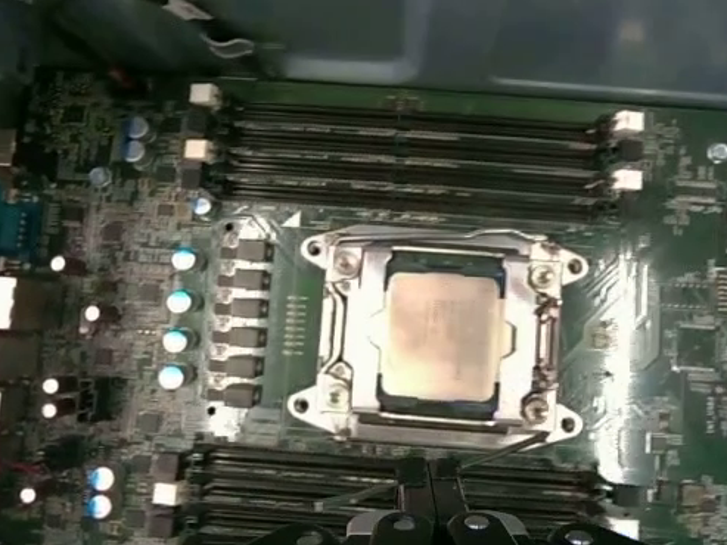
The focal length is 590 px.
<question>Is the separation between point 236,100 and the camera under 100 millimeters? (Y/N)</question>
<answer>N</answer>
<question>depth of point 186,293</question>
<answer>206 millimeters</answer>
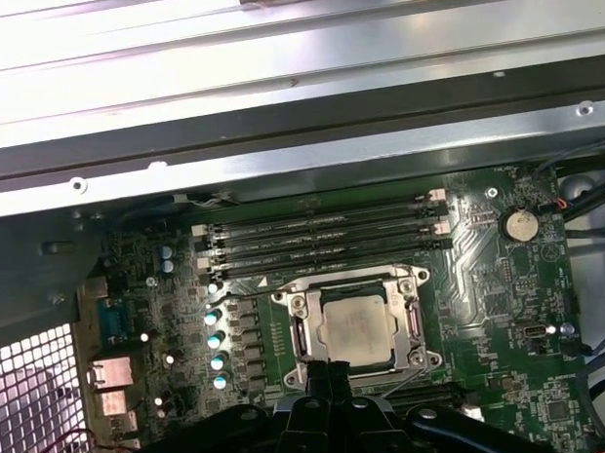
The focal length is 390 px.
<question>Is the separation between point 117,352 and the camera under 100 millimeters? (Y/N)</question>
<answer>N</answer>
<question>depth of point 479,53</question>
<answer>280 millimeters</answer>
